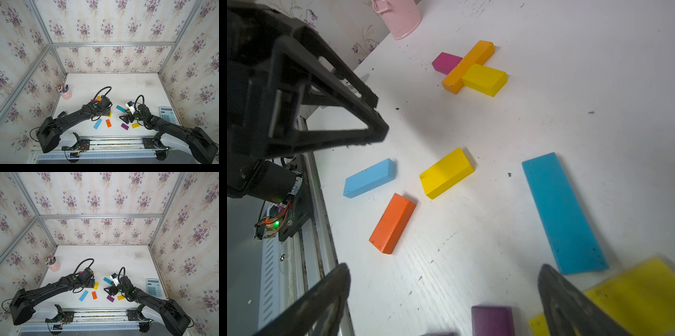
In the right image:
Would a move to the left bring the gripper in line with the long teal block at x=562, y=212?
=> No
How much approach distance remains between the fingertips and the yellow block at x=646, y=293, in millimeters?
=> 6
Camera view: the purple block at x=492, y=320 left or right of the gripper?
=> right
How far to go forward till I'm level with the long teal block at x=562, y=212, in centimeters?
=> 5.6
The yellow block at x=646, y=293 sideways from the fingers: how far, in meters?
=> right: 0.121
